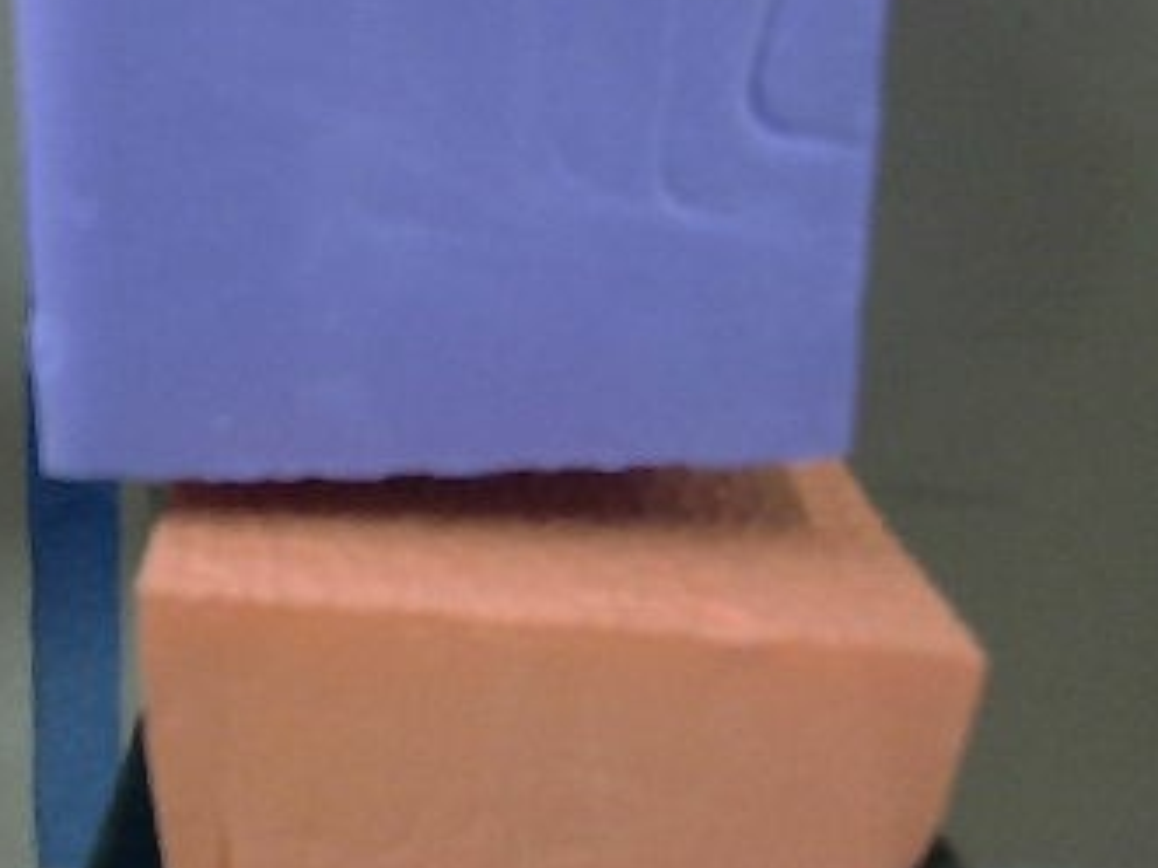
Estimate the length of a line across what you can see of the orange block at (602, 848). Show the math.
Physical size ~ 5.3 cm
Opposite edges: (166, 848), (921, 848)
Apparent size = 921 - 166 = 755 px
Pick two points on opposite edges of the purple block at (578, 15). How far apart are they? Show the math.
Physical size ~ 5.7 cm
Opposite edges: (19, 15), (883, 15)
Apparent size = 883 - 19 = 864 px
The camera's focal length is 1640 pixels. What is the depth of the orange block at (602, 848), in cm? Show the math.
Distance = focal length * physical size / apparent size = 1640 * 5.3 / 755 = 11.5 cm
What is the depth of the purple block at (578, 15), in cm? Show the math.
Distance = focal length * physical size / apparent size = 1640 * 5.7 / 864 = 10.8 cm
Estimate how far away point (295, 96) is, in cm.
10.9
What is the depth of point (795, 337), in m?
0.112
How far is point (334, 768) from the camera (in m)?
0.114
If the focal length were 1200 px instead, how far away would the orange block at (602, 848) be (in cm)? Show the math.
Distance = focal length * physical size / apparent size = 1200 * 5.3 / 755 = 8.4 cm
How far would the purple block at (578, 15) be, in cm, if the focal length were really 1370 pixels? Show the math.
Distance = focal length * physical size / apparent size = 1370 * 5.7 / 864 = 9.0 cm
